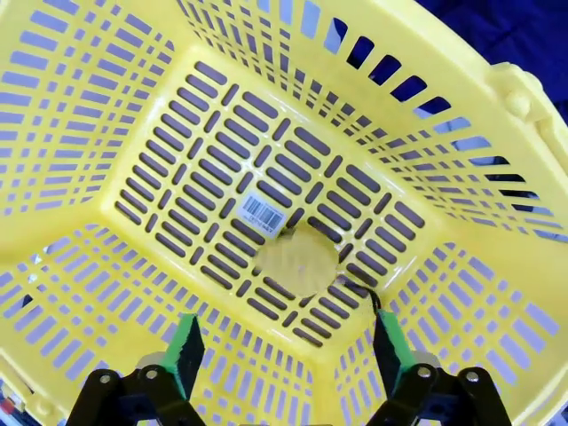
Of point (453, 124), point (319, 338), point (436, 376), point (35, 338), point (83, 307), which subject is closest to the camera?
point (436, 376)

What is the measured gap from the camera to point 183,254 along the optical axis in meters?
0.293

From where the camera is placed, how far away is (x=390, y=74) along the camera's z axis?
0.387ft

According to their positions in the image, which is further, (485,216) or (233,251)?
(233,251)

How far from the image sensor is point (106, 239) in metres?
0.266

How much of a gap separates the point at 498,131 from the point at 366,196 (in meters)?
0.178

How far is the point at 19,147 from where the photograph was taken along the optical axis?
6.00 inches

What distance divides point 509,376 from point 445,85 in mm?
154

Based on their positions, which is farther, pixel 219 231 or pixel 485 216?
pixel 219 231

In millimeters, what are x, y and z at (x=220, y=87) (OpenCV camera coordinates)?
(-54, -114, 256)

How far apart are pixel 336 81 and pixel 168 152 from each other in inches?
6.94

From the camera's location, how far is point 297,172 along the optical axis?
0.270 m

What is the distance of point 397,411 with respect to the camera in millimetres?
75

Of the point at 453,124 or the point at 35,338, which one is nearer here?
the point at 453,124

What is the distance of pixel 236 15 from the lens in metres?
0.146

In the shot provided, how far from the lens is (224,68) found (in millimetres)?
252

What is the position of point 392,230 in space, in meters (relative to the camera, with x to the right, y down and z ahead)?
(0.096, 0.008, 0.275)

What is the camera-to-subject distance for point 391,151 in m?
0.206

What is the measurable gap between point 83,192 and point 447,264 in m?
0.316

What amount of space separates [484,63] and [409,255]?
221 mm

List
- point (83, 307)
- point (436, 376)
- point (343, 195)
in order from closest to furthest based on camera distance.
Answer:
point (436, 376) → point (83, 307) → point (343, 195)

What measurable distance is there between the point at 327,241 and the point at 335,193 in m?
0.043

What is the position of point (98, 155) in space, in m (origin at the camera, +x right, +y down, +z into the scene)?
(-0.156, -0.055, 0.238)
